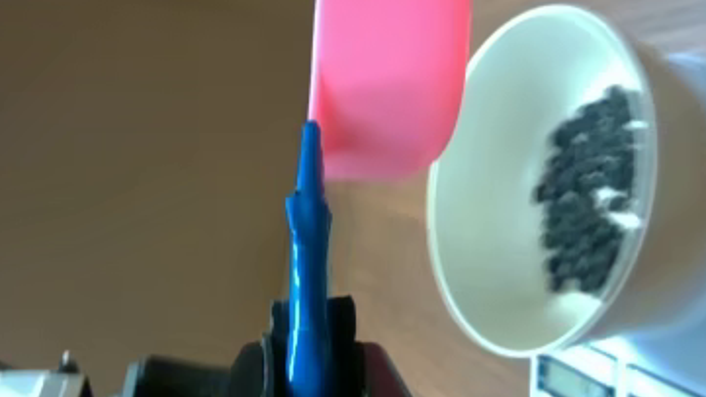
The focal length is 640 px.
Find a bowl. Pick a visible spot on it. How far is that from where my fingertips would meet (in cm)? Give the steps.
Where the fingertips would meet: pixel (316, 374), depth ≈ 9.5 cm
Bowl: pixel (556, 55), depth ≈ 33.8 cm
Ahead = object depth − fingertip depth = 33.8 − 9.5 = 24.3 cm
Right of the fingertips ≈ 12.7 cm
Down from the fingertips ≈ -8.1 cm
Distance = √(ahead² + right² + down²) = √(24.3² + 12.7² + (-8.1)²) = 28.6 cm
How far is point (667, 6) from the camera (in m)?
0.362
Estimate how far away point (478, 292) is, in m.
0.351
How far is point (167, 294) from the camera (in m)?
1.009
